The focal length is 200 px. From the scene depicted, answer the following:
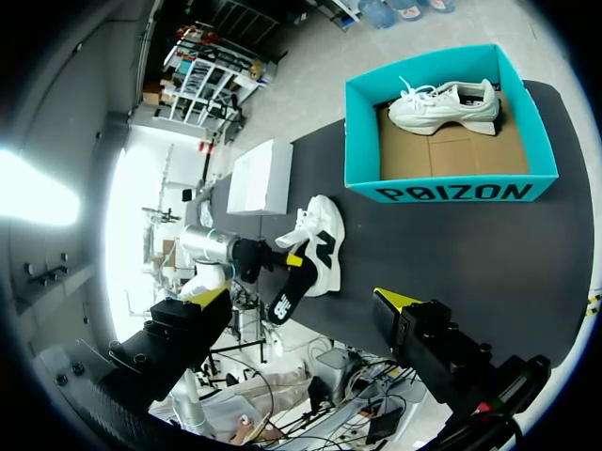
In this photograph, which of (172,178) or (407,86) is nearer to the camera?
(407,86)

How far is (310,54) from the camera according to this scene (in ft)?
6.833

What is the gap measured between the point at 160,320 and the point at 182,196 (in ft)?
11.582

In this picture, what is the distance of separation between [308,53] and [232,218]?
2.677 m

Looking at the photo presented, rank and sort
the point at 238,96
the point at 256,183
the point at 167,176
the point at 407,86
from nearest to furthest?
the point at 407,86 → the point at 256,183 → the point at 238,96 → the point at 167,176

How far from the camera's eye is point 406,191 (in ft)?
1.080

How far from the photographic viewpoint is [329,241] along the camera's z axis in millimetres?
532

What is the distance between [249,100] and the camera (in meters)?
3.353

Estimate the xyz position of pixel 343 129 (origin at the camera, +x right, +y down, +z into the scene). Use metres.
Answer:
(0.133, -0.301, 0.590)

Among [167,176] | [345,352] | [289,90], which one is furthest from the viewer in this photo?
[167,176]

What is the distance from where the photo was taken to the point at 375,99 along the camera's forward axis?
44.0cm

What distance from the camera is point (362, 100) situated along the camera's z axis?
0.433m

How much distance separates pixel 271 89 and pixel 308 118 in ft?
4.689

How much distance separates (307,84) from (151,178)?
151.97 inches

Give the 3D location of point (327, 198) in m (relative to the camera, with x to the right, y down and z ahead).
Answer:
(0.072, -0.067, 0.576)

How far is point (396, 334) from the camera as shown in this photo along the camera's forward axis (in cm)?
7.6

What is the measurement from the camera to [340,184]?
582 millimetres

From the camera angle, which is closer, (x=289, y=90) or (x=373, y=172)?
(x=373, y=172)

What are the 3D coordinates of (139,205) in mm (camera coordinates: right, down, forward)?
(-3624, -366, 3319)

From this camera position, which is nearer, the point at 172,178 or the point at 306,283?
the point at 306,283

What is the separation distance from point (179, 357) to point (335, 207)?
1.779 ft

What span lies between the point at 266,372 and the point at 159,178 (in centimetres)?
440.8

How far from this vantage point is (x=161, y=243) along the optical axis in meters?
3.543
